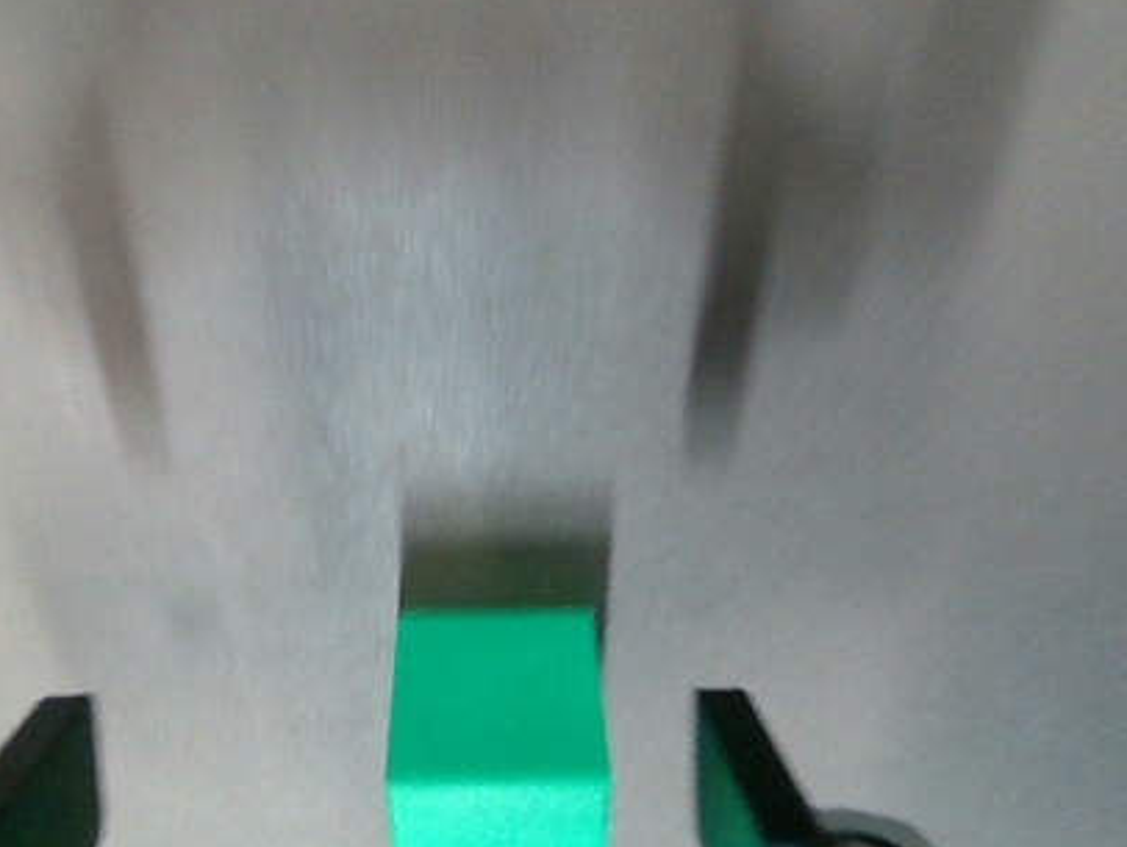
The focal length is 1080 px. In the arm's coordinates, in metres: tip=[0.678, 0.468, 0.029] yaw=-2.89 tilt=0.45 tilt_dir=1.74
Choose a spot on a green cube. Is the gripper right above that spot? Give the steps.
Green cube: pixel (501, 759)
Going straight down, the gripper lands at: (412, 547)
Gap right in the image: about 0.016 m
Gap up in the image: about -0.010 m
Image right, in the arm's axes = (cos(yaw), sin(yaw)) = (cos(-2.89), sin(-2.89)) = (-0.969, -0.249)
Image up, in the arm's axes = (-sin(yaw), cos(yaw)) = (0.249, -0.969)
Move = gap right * image right + gap up * image up = 0.016 * (-0.969, -0.249) + (-0.010) * (0.249, -0.969) = (-0.018, 0.006) m
Goal = tip + move = (0.678, 0.468) + (-0.018, 0.006) = (0.660, 0.474) m
Distance to move = sqrt((-0.018)^2 + 0.006^2) = 0.019 m
Lined up (within 0.02 m)? 0.019 < 0.02, so yes
